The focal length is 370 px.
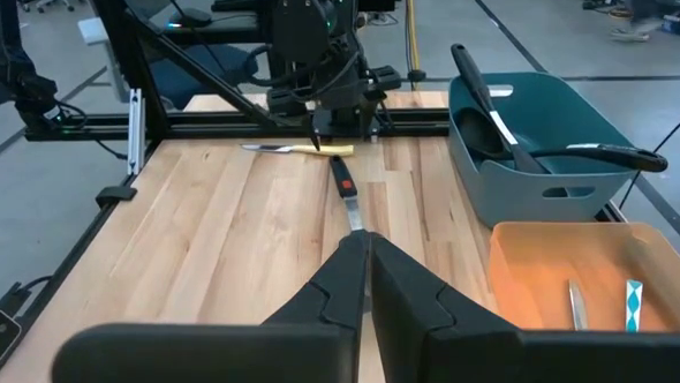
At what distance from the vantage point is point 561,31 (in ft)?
11.35

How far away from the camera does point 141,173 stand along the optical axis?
646 mm

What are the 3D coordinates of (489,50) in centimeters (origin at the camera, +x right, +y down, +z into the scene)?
(128.4, -121.5, 320.8)

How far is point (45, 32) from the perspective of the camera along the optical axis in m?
3.89

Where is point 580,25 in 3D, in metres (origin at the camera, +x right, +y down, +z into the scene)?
(2.305, -1.586, 3.567)

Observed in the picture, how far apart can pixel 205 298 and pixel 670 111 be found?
3007 mm

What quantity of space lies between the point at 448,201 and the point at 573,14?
4.38 meters

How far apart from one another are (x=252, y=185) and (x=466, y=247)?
0.34 meters

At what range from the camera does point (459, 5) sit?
422.0 centimetres

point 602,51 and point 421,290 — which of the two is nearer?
point 421,290

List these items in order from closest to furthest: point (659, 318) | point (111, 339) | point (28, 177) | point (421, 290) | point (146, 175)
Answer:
point (111, 339) → point (421, 290) → point (659, 318) → point (146, 175) → point (28, 177)

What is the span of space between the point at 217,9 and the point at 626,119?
8.035 feet

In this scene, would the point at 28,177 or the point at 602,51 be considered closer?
the point at 28,177

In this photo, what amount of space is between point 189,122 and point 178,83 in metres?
0.90

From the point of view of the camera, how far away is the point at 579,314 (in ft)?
1.37

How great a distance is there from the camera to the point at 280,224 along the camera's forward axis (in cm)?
54.3

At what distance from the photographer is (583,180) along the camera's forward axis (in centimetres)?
42.7

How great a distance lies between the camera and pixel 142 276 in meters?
0.48

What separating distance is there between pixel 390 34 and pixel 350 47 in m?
3.39

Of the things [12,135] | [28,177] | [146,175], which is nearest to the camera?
[146,175]

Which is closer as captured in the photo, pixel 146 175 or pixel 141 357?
pixel 141 357

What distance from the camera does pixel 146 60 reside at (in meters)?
0.63

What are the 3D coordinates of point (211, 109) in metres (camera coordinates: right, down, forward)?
(-0.272, -0.174, 0.784)
